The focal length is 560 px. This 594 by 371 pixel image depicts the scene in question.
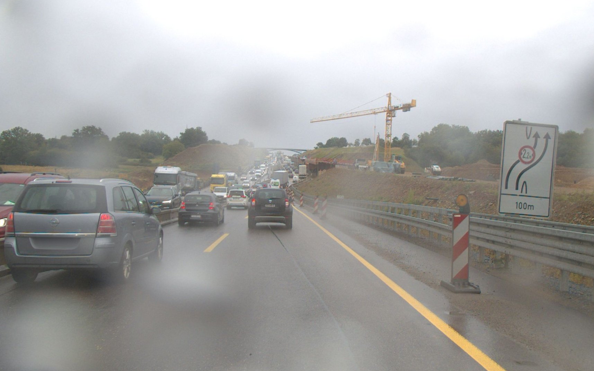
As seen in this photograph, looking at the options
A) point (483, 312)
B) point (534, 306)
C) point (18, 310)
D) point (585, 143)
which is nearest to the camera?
point (18, 310)

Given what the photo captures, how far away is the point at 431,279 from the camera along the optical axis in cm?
927

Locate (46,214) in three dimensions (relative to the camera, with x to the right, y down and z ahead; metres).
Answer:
(-3.43, 0.38, 7.64)

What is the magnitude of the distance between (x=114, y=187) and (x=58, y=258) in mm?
1184

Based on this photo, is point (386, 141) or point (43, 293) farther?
point (386, 141)

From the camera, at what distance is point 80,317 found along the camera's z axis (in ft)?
24.7

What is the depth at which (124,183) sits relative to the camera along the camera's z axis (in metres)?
8.01

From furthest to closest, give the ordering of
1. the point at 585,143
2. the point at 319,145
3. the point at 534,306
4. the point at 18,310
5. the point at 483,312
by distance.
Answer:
the point at 319,145 → the point at 585,143 → the point at 483,312 → the point at 534,306 → the point at 18,310

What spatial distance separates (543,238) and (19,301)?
856 cm

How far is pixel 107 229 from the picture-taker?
788 centimetres

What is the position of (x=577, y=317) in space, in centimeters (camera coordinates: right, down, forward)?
(362, 163, 722)

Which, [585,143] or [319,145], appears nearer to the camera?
[585,143]

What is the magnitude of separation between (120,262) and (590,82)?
33.5 feet

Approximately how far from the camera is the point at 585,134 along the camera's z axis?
1219 centimetres

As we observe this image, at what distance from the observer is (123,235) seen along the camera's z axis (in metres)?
7.88

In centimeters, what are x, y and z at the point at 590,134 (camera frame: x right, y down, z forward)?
(634, -105, 1215)

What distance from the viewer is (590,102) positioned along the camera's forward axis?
1211cm

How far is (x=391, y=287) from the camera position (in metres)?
9.26

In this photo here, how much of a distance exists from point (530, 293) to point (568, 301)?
1.77ft

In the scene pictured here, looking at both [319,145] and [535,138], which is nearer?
[535,138]

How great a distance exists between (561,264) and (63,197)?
7.84 meters

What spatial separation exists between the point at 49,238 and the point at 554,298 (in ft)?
24.5

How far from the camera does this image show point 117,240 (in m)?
7.85
